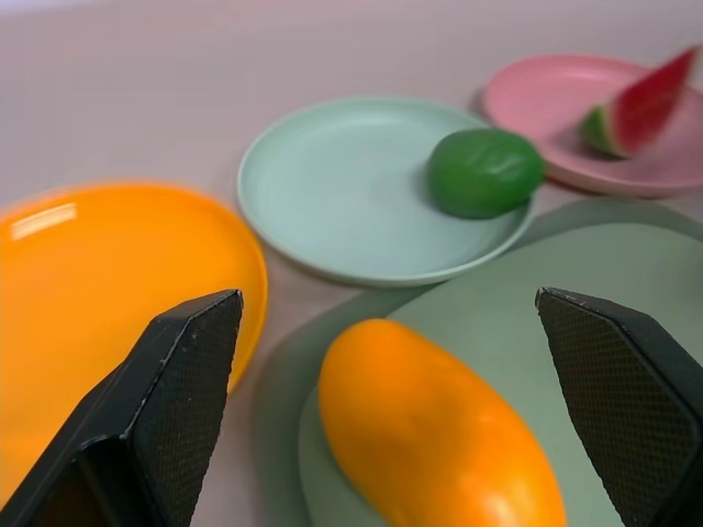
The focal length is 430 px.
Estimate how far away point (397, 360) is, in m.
0.169
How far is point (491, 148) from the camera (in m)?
0.265
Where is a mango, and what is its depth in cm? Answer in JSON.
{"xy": [441, 434], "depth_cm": 15.1}
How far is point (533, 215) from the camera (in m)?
0.290
